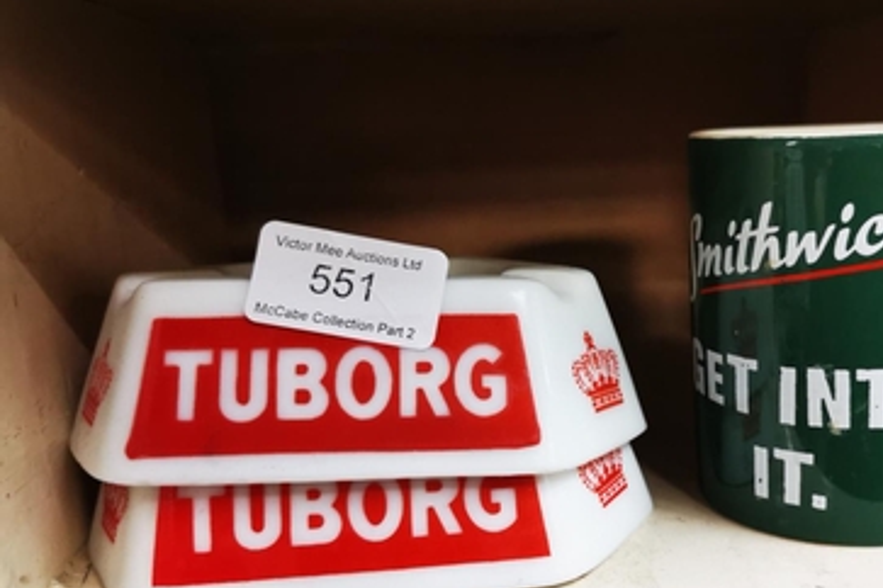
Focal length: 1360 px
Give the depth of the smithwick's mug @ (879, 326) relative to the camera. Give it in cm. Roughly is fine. 34
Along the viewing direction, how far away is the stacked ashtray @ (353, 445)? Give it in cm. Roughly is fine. 33
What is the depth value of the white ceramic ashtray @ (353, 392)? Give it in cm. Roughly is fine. 33
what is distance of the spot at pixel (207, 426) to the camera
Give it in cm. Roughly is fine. 33
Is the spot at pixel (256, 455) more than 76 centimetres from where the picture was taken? no
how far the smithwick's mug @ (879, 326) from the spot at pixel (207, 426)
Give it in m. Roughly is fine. 0.17
